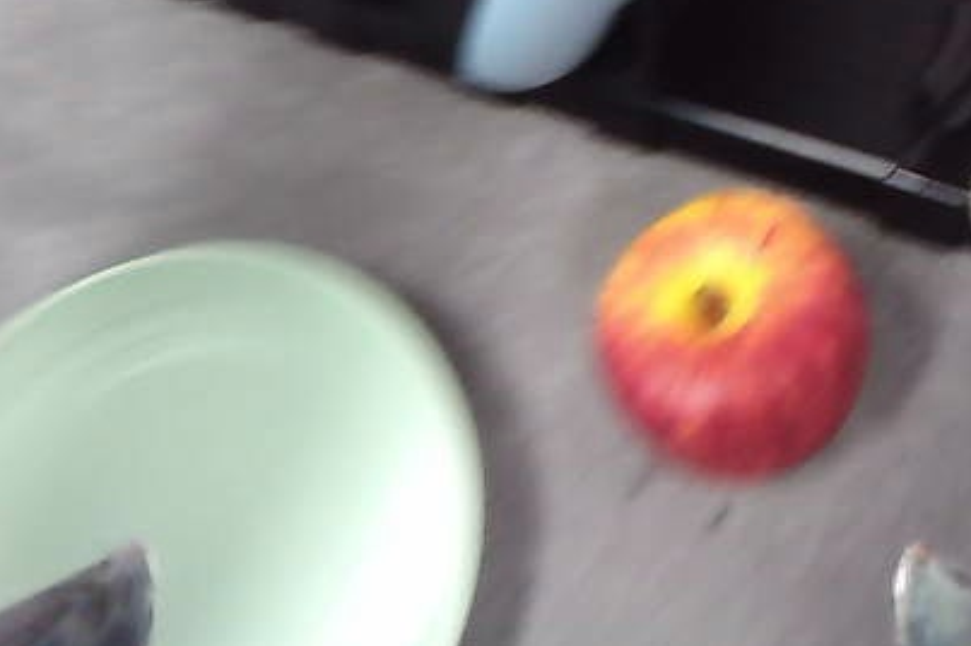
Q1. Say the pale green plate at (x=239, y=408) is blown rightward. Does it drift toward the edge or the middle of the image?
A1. the middle

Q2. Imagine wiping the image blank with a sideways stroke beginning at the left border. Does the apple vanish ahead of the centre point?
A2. no

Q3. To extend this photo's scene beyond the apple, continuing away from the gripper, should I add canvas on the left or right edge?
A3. right

